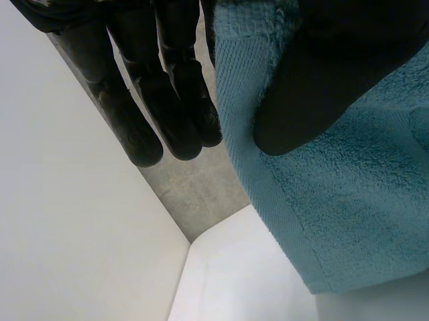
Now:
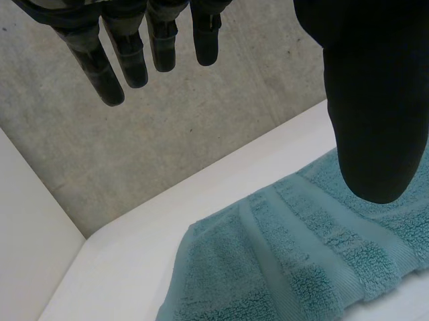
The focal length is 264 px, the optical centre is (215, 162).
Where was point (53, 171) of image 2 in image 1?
[160, 178]
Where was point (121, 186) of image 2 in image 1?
[221, 191]
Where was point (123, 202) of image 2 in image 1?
[223, 207]
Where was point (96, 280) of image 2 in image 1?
[218, 284]
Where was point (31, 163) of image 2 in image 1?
[141, 171]
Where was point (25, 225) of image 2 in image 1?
[145, 228]
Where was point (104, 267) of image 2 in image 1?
[222, 271]
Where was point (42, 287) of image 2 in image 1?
[165, 288]
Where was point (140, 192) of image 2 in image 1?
[239, 196]
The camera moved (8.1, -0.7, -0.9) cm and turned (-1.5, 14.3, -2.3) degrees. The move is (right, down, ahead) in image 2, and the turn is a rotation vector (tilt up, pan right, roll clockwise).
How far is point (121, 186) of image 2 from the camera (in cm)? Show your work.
In image 1: (221, 191)
Lens distortion: small
Corrected for the turn = (221, 191) rotated by (1.5, -14.3, 2.3) degrees = (153, 184)
Disparity in x = 153 − 121 = 32 px
Pixels from centre = 153 − 215 = -62 px
Depth = (focal length × move right − pixels from centre × move ahead) / disparity = (264 × 8.1 − (-62) × (-0.9)) / 32 = (2138.4 − 55.8) / 32 = 2082.6 / 32 = 65.1 cm
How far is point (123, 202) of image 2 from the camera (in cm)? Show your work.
In image 1: (223, 207)
Lens distortion: small
Corrected for the turn = (223, 207) rotated by (1.5, -14.3, 2.3) degrees = (155, 200)
Disparity in x = 155 − 123 = 32 px
Pixels from centre = 155 − 215 = -60 px
Depth = (focal length × move right − pixels from centre × move ahead) / disparity = (264 × 8.1 − (-60) × (-0.9)) / 32 = (2138.4 − 54) / 32 = 2084.4 / 32 = 65.1 cm
